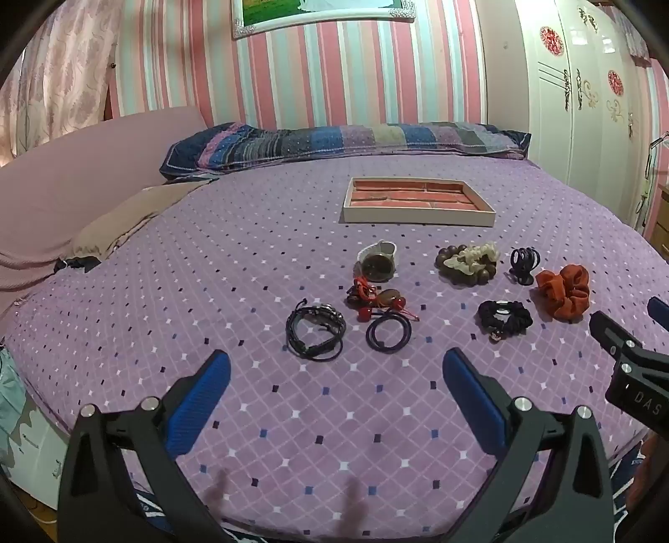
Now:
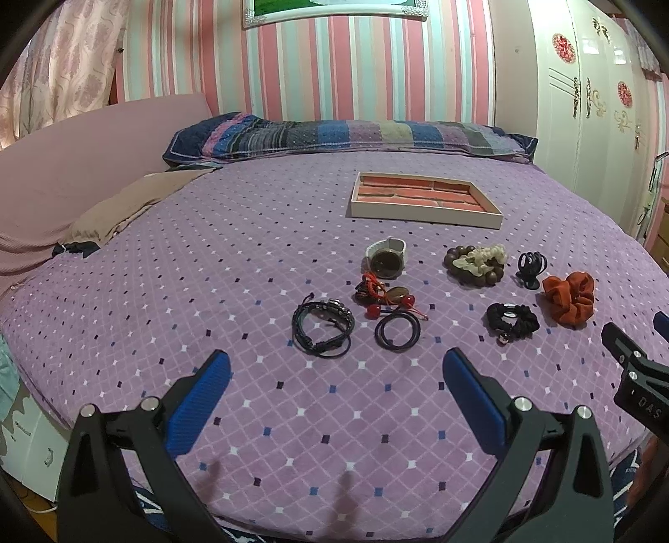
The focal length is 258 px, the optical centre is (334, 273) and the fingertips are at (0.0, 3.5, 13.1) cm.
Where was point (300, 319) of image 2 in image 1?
[294, 324]
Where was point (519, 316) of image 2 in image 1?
[512, 313]
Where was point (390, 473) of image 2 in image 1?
[383, 472]
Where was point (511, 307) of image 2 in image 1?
[504, 304]
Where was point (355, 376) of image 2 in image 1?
[347, 378]
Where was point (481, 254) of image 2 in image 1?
[471, 252]
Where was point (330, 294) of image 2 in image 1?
[322, 299]
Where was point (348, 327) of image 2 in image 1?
[339, 331]
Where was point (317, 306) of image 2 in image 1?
[310, 311]
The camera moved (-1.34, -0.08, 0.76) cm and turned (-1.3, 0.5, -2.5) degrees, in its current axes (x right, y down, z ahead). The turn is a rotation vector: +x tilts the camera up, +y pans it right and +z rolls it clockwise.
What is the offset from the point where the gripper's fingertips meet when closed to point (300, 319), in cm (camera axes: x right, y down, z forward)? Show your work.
Match in image 1: (294, 324)
Lens distortion: too large to triangulate
Depth ≈ 28.5 cm
Right of the camera = (x - centre x) × depth / focal length = (300 - 334) × 28.5 / 258 = -3.8 cm
Down from the camera = (y - centre y) × depth / focal length = (319 - 273) × 28.5 / 258 = 5.1 cm
From the fingertips = (right, down, depth) - fingertips = (-3.8, 5.1, 28.5) - (0.0, 3.5, 13.1) = (-3.8, 1.6, 15.4) cm
Between the fingers? no
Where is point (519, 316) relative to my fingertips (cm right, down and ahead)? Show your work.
Match in image 1: (512, 313)
Lens distortion: too large to triangulate
Depth ≈ 25.6 cm
Right of the camera ≈ 22.9 cm
Down from the camera ≈ 5.3 cm
From the fingertips = (right, down, depth) - fingertips = (22.9, 5.3, 25.6) - (0.0, 3.5, 13.1) = (22.9, 1.8, 12.5) cm
Between the fingers? no
